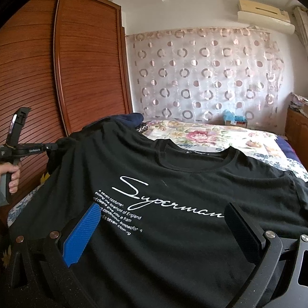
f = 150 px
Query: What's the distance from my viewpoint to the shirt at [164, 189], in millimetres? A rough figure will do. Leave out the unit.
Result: 297
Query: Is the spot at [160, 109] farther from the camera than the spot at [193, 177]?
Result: Yes
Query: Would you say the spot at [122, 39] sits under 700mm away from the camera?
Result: No
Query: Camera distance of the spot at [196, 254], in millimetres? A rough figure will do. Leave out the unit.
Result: 162
